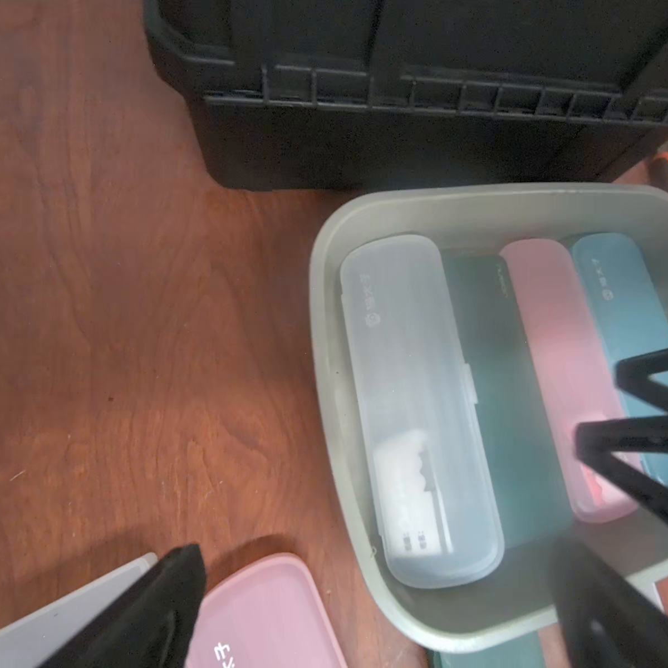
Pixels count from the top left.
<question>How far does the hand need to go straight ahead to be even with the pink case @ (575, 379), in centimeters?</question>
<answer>19.7 centimeters.</answer>
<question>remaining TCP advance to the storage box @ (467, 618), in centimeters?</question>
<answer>5.6 centimeters.</answer>
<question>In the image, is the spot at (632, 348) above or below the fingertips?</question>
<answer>Above.</answer>
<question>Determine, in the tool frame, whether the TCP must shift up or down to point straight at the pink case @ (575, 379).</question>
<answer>Down.</answer>
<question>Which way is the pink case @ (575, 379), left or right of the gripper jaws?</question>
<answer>Right.</answer>
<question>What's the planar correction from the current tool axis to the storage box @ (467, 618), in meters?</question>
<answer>Right by 0.047 meters, down by 0.127 meters.</answer>
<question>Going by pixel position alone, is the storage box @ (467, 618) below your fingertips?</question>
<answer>Yes.</answer>
